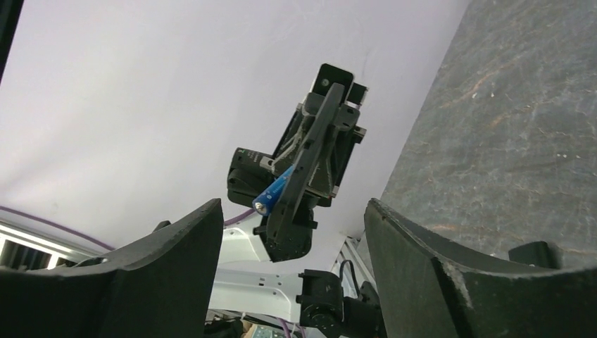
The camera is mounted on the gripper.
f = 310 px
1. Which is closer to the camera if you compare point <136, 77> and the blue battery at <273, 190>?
blue battery at <273, 190>
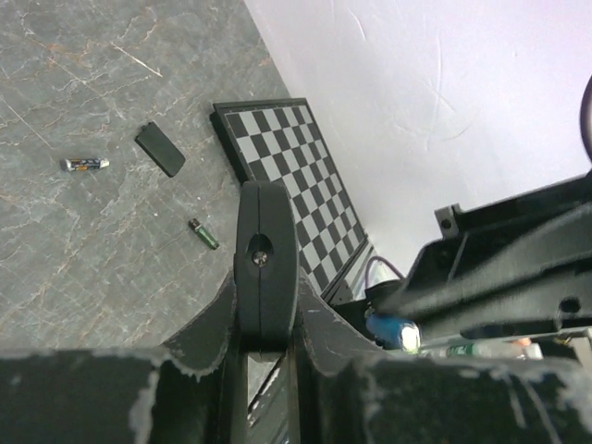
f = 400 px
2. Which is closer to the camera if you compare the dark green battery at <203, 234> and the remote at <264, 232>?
remote
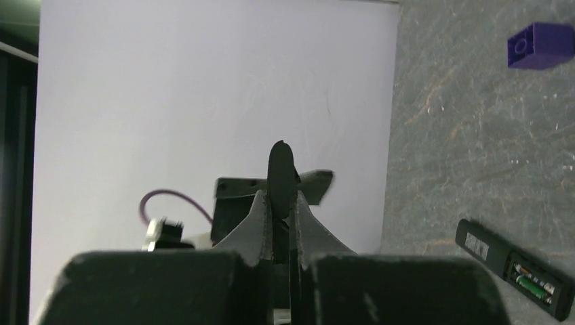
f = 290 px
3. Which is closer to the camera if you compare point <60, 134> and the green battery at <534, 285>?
green battery at <534, 285>
